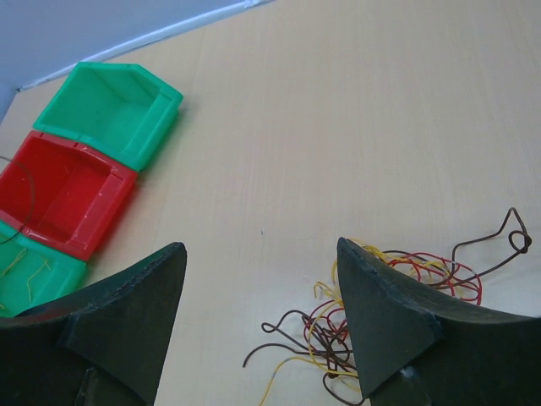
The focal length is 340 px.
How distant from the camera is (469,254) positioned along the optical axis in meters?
0.258

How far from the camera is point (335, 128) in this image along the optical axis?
356mm

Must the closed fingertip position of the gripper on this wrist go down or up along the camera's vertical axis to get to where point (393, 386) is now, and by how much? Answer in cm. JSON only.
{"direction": "down", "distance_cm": 2.5}

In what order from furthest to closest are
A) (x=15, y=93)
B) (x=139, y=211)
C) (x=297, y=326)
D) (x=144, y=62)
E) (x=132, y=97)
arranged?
(x=15, y=93), (x=144, y=62), (x=132, y=97), (x=139, y=211), (x=297, y=326)

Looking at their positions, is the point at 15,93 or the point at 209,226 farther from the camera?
the point at 15,93

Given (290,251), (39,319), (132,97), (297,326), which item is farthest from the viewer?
(132,97)

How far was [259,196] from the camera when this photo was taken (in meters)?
0.358

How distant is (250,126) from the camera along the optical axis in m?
0.406

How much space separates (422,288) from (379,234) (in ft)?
0.686

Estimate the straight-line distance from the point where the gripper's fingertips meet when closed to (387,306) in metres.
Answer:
0.073

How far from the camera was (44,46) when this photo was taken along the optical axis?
0.661 metres

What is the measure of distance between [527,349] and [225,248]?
318 mm

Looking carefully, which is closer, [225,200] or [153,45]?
[225,200]

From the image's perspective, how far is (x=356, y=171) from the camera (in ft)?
1.068

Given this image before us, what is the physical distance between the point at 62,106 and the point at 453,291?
21.09 inches

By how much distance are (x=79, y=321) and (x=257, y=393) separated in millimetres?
250

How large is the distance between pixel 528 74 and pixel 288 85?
0.789 ft

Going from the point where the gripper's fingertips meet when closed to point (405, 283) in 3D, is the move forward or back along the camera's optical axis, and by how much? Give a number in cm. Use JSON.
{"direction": "back", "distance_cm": 5.7}

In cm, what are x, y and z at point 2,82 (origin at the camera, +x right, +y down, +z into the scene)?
(-62.5, -28.4, 76.5)

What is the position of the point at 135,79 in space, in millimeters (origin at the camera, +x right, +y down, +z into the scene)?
(-182, -167, 443)

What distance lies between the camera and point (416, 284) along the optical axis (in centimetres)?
9.2

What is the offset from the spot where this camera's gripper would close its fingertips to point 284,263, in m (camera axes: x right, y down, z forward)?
(0.017, 0.036, 0.166)

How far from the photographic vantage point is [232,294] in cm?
32.3

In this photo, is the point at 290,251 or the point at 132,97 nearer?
the point at 290,251

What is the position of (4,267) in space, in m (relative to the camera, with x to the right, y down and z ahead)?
(-0.381, 0.089, 0.470)

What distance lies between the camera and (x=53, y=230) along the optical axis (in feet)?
1.509

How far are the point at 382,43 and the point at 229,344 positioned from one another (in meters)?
0.361
